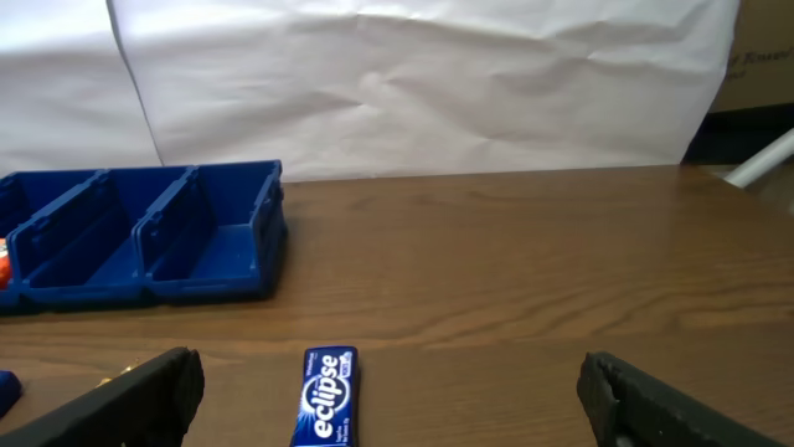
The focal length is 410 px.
**Question:** How far should I advance the hand so its fingertips are level with the tray near 150,242, in inches?
**Answer:** 8.9

**Question:** Is the tray near 150,242 to the gripper's left or to its right?
**Answer:** left

